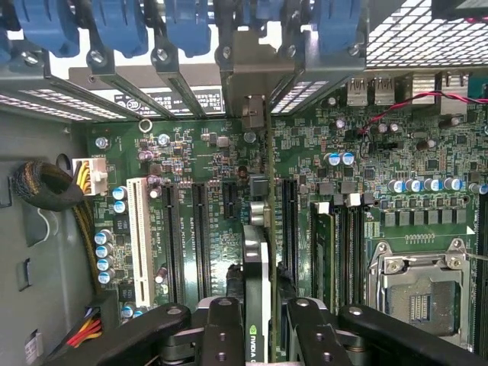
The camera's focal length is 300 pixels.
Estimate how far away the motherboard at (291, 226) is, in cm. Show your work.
Actual span ≈ 27.4 cm
Endpoints: (95, 225), (478, 227)
Span in pixels = √((478 − 95)² + (227 − 225)²) = 383 px
Depth = focal length × actual span / span in pixels = 300 × 27.4 / 383 = 21.5 cm
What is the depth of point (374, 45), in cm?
13.2
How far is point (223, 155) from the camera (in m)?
0.206
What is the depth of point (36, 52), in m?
0.092
